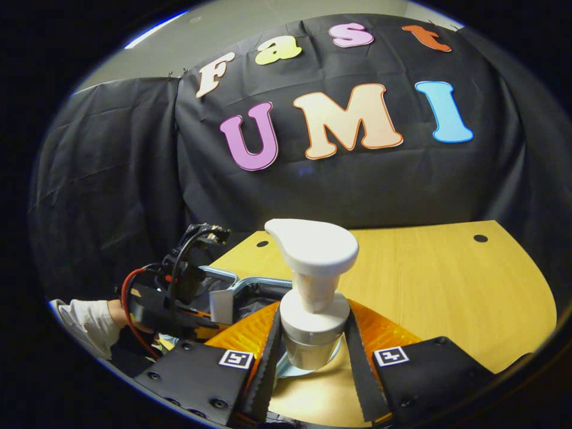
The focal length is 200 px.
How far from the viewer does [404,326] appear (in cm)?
26.3

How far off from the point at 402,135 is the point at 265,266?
2.374 ft

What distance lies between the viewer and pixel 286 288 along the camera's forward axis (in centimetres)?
42.3

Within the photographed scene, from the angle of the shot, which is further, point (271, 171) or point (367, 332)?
point (271, 171)

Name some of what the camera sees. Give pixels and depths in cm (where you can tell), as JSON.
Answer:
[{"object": "white sleeve", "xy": [87, 322]}, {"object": "white pump bottle", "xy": [312, 286], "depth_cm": 9.0}, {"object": "tube", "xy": [221, 305]}, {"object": "suitcase", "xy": [229, 279], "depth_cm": 51.6}, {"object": "desk", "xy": [437, 286], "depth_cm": 32.1}]

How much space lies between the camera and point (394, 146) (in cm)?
57.1

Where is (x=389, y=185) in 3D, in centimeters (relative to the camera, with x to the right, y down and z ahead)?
(38.2, -12.7, 62.8)

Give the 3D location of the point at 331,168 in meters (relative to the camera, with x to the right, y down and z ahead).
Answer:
(0.172, -0.201, 0.700)

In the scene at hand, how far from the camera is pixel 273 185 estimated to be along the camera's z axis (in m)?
0.824

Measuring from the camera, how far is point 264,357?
0.071 m

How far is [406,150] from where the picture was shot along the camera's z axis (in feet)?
1.822

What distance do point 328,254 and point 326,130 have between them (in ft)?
2.306

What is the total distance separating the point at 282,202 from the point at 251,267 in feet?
1.128

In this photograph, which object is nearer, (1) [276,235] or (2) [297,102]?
(1) [276,235]

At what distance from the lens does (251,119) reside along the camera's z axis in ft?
2.477

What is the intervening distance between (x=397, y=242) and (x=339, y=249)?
23.75 inches

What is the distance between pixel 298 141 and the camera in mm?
710

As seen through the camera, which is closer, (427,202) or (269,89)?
(427,202)
